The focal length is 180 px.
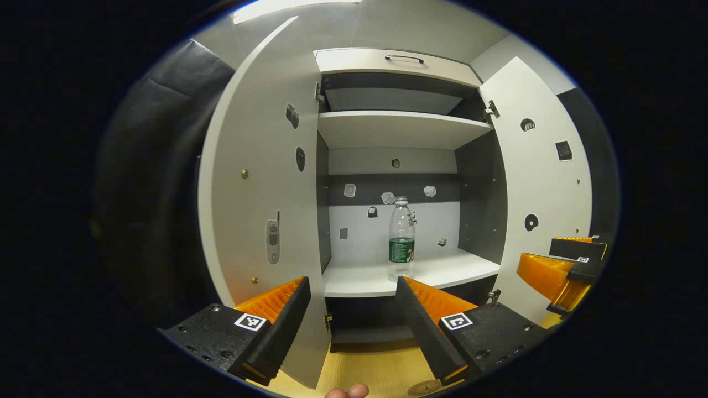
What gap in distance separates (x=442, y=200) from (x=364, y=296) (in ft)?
1.501

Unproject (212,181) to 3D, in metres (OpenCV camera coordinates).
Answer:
(-0.080, -0.013, 0.077)

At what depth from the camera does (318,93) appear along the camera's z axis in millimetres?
319

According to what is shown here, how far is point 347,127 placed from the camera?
41.7 cm

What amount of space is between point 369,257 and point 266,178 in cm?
52.2

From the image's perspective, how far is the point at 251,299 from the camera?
88 millimetres

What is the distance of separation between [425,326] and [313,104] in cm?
39.1

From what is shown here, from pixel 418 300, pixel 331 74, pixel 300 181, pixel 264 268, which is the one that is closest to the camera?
pixel 418 300

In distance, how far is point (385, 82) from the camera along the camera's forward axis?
1.260 feet

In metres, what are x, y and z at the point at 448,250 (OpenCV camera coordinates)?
(0.359, 0.209, 0.572)

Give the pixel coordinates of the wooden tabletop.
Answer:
[365, 367]

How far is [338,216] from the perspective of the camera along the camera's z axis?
0.586 metres

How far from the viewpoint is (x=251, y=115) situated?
10.9 cm

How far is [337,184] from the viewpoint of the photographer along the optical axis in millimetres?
586

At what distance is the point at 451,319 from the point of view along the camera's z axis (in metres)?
0.061

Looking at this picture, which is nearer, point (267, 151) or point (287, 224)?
point (267, 151)

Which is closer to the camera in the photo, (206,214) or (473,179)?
(206,214)

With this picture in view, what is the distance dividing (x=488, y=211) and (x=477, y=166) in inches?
6.55
